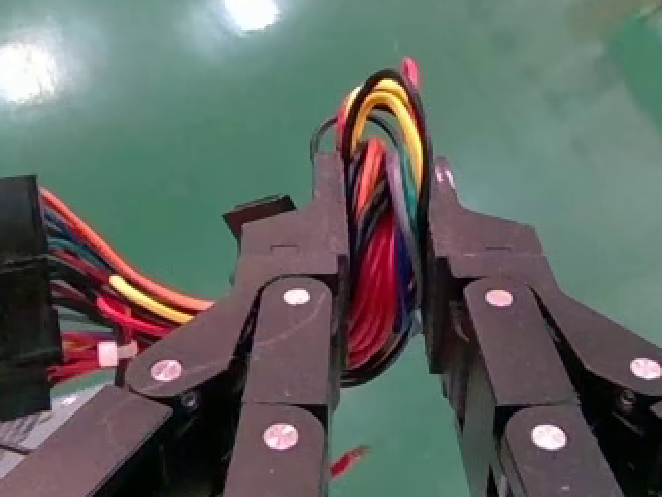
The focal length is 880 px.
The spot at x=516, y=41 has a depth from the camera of 133.0 in.
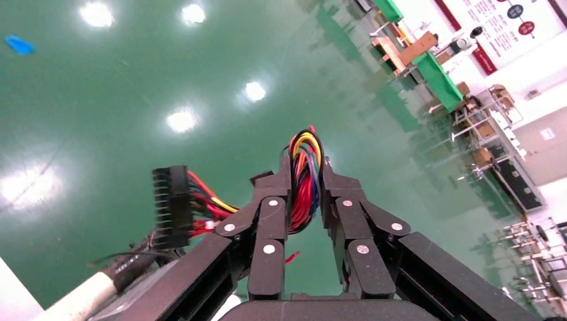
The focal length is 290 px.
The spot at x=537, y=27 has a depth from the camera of 219.8 in.
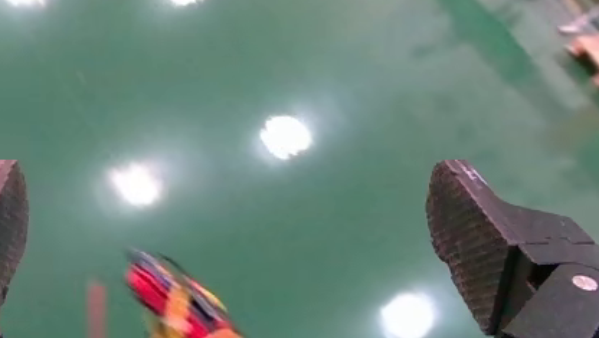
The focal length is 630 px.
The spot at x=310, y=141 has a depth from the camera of 88.5 in.
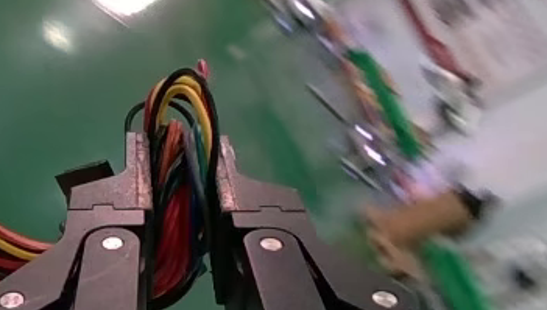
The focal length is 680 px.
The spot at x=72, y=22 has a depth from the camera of 120.6 in.
